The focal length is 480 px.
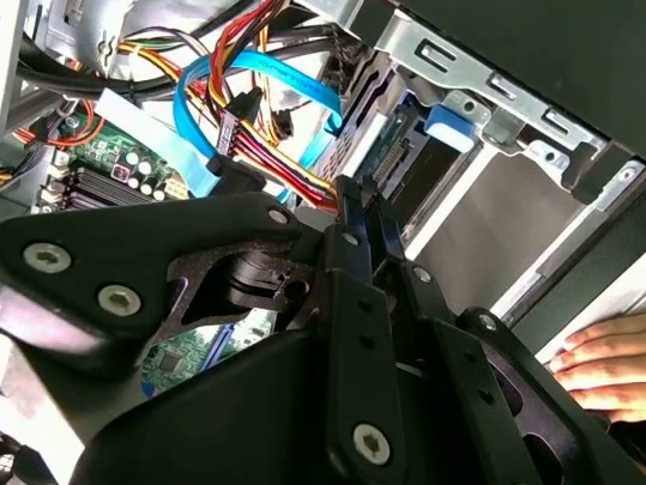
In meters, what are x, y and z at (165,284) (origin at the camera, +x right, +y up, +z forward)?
(-0.026, -0.007, 0.078)

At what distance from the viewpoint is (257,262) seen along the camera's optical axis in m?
0.11

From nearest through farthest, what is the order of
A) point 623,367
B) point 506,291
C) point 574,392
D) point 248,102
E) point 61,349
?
point 61,349 → point 248,102 → point 506,291 → point 623,367 → point 574,392

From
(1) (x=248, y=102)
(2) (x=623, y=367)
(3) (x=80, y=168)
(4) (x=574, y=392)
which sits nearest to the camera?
(1) (x=248, y=102)

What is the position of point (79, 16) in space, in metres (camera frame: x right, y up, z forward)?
(-0.121, 0.113, 0.235)

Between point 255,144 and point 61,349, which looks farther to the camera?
point 255,144

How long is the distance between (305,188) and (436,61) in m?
0.06

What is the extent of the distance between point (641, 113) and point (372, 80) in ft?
0.36

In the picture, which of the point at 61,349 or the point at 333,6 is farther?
the point at 333,6

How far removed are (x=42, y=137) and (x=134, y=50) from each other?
0.264ft

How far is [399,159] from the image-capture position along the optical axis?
174 millimetres

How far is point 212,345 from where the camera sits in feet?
1.34

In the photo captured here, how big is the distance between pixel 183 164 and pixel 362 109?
0.11m

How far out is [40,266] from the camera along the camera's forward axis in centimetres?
6.8

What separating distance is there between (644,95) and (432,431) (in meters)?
0.12

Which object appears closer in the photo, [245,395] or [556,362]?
[245,395]

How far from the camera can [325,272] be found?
102mm

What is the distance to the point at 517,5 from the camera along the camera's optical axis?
0.13 m

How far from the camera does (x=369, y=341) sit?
0.09 meters

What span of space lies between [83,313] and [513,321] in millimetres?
167

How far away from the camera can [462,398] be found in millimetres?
82

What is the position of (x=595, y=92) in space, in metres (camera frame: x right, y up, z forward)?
(0.082, 0.045, 0.141)

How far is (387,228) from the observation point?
144mm
